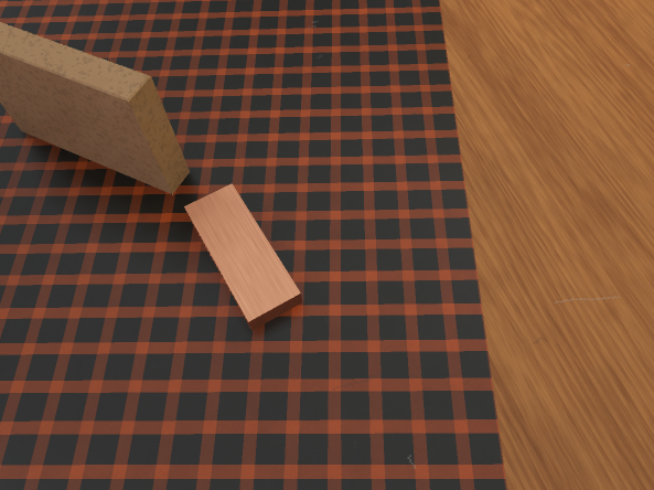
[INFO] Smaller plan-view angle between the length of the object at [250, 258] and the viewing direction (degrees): 26
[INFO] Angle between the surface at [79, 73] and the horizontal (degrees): 1
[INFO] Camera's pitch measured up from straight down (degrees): 30
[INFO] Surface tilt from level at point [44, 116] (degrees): 90
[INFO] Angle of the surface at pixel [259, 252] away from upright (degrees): 90
